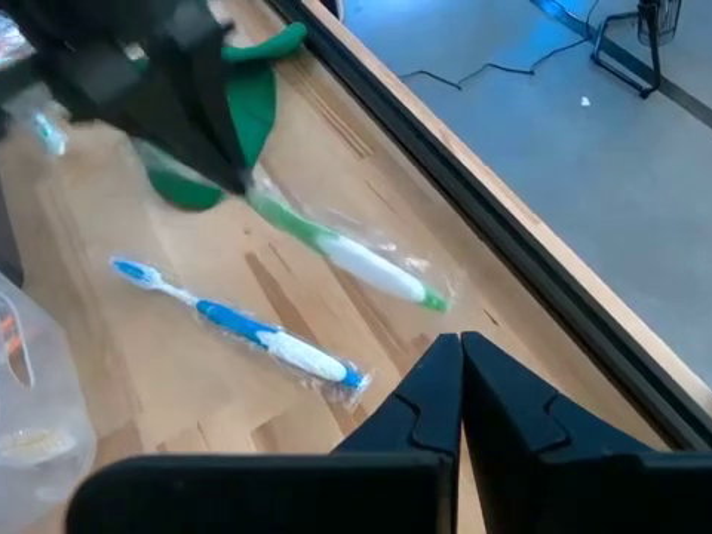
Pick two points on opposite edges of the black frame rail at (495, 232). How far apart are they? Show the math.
True span ≈ 2.6 cm
Edge pixels: (485, 242), (513, 215)
Span in pixels = sqrt((513 - 485)^2 + (242 - 215)^2) = 39 px
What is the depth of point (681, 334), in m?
1.215
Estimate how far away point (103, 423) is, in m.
0.269
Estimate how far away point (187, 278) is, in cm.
31.7
